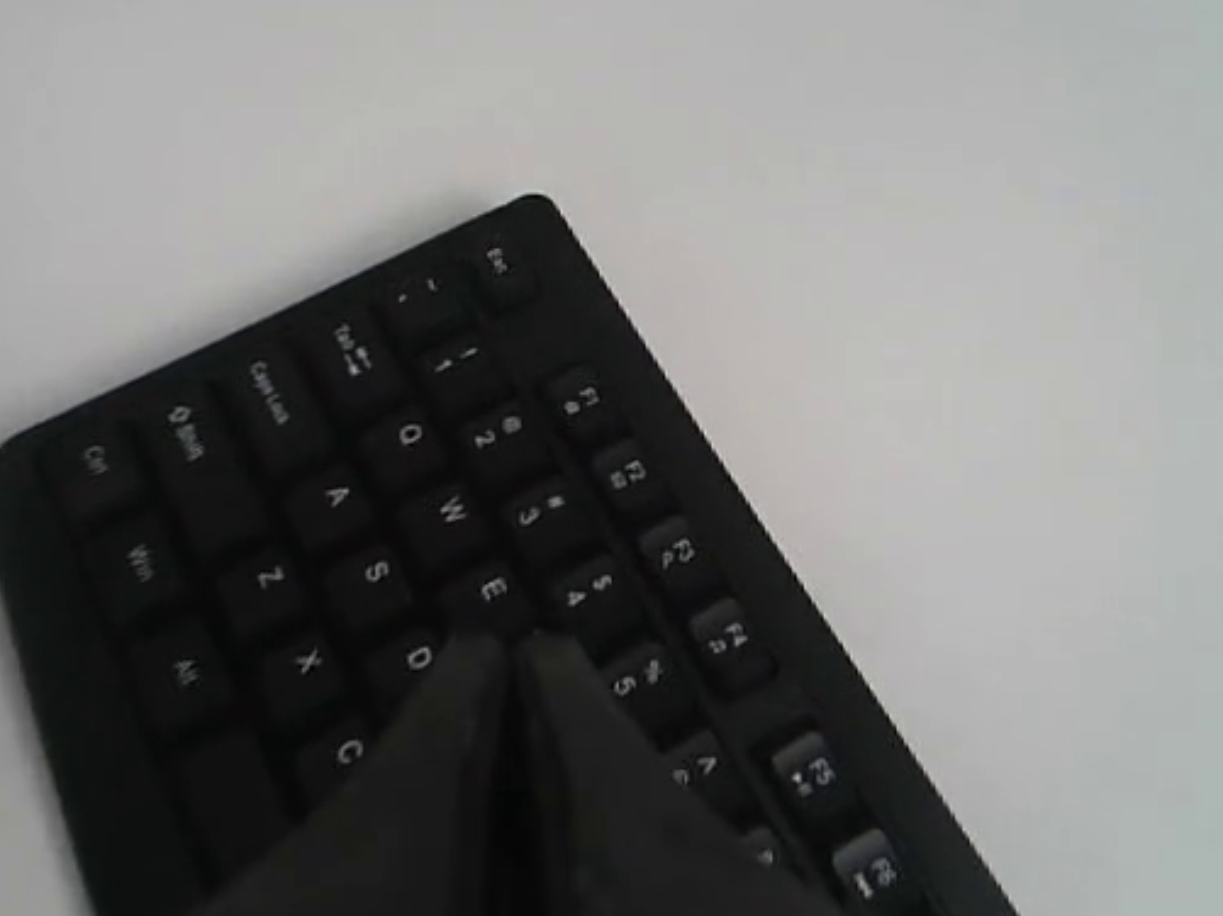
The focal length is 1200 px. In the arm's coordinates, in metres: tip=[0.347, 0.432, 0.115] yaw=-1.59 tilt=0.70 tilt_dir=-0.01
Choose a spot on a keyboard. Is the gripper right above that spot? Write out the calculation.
Keyboard: at (242, 544)
Spot straight below the gripper: (492, 833)
Offset right in the picture ≈ -0.050 m
Offset up in the picture ≈ 0.054 m
Picture right, in the arm's axes = (cos(yaw), sin(yaw)) = (cos(-1.59), sin(-1.59)) = (-0.019, -1.000)
Picture up, in the arm's axes = (-sin(yaw), cos(yaw)) = (1.000, -0.019)
Move = offset right × picture right + offset up × picture up = -0.050 × (-0.019, -1.000) + 0.054 × (1.000, -0.019) = (0.055, 0.049) m
New position = tip + move = (0.347, 0.432) + (0.055, 0.049) = (0.402, 0.481) m
Length of the move = √(0.055² + 0.049²) = 0.074 m
Lined up (within 0.02 m)? 0.074 ≥ 0.02, so no
